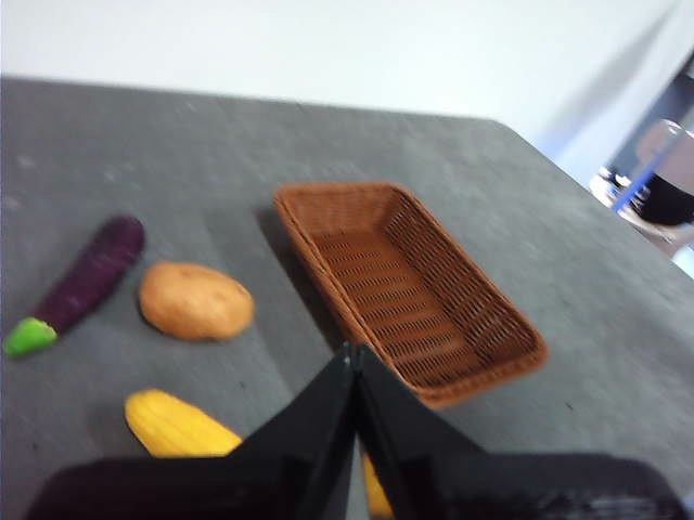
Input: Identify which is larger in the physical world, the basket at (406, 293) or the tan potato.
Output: The basket.
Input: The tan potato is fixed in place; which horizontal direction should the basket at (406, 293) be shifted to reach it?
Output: Left.
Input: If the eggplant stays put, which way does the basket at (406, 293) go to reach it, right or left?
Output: Left.
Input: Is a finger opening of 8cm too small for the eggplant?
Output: No.
